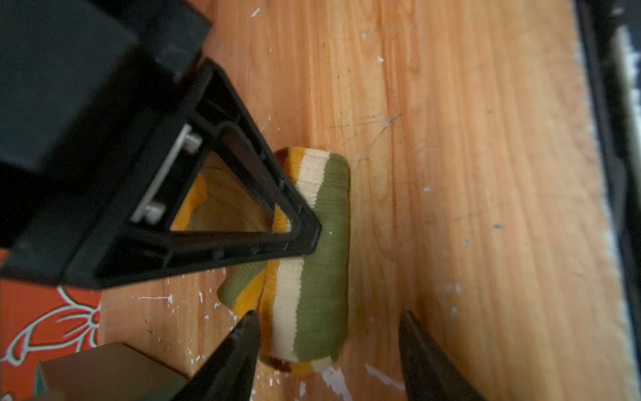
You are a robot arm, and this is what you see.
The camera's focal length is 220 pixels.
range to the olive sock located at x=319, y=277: 105 mm
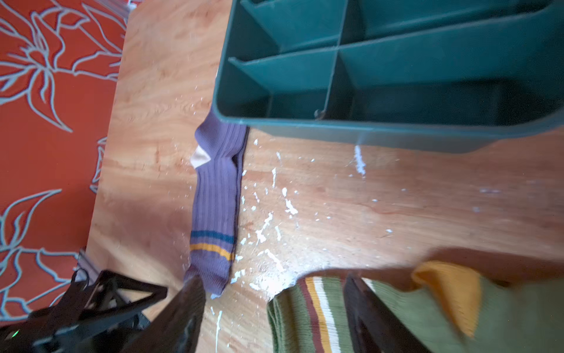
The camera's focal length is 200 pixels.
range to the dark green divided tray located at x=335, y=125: 129 mm
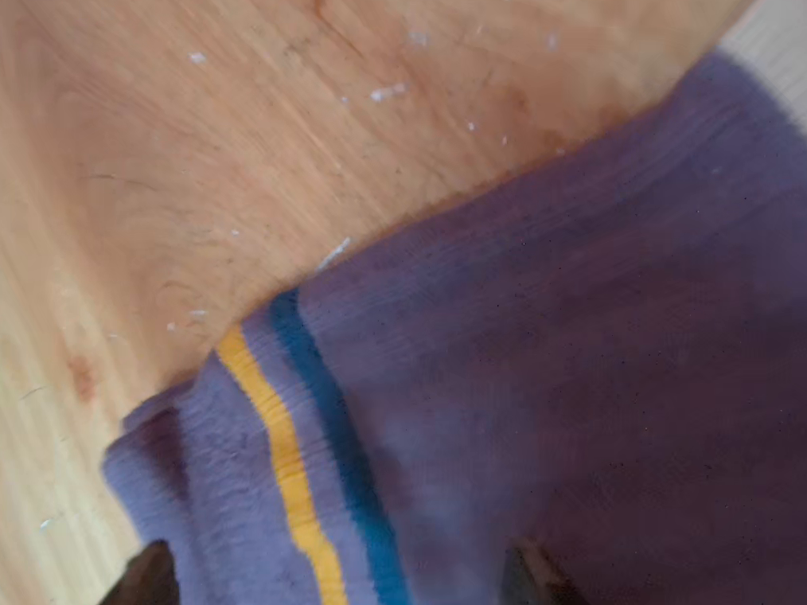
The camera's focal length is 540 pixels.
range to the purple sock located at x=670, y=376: 93 mm
